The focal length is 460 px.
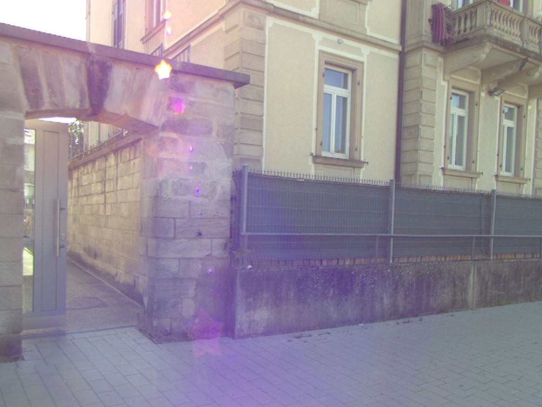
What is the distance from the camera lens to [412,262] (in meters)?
6.87

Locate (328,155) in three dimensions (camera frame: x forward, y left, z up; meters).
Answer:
(10.53, -1.21, 1.01)

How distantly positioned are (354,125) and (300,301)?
21.4ft

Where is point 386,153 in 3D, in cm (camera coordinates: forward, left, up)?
(1185, -275, 116)

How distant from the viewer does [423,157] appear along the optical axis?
39.0 feet

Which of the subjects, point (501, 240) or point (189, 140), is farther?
point (501, 240)

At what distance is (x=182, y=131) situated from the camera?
189 inches

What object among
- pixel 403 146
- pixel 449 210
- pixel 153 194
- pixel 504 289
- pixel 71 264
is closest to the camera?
pixel 153 194

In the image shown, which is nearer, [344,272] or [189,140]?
[189,140]

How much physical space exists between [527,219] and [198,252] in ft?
22.9

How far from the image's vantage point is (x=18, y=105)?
12.5ft

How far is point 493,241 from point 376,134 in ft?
13.2

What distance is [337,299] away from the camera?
596 centimetres

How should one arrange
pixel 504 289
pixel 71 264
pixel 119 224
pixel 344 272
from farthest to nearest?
pixel 71 264 > pixel 504 289 > pixel 119 224 > pixel 344 272

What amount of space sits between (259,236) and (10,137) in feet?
9.47

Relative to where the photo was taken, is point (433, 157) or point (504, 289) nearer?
point (504, 289)

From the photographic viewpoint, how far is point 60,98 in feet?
13.3

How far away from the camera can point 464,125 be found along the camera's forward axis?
13281 millimetres

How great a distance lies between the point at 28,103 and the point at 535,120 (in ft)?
49.7

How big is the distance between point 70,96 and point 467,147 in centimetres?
1152

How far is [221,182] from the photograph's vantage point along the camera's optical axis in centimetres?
511

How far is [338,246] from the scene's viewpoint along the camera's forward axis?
6250 millimetres

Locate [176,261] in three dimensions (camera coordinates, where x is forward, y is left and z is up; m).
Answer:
(4.75, 1.01, -0.59)
